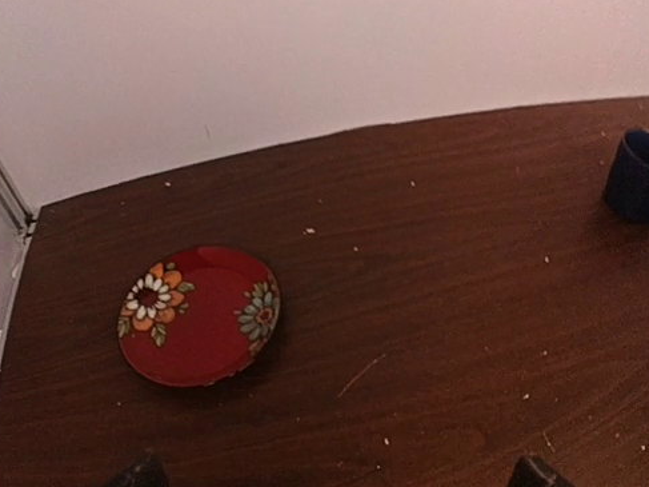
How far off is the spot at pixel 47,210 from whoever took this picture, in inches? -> approximately 21.9 in
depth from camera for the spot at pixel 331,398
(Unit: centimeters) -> approximately 34.7 cm
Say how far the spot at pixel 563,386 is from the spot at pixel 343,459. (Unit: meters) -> approximately 0.194 m
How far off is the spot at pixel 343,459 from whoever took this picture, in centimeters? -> approximately 31.1 cm
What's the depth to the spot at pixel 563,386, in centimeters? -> approximately 33.1 cm
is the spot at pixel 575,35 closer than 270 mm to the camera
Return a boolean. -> false
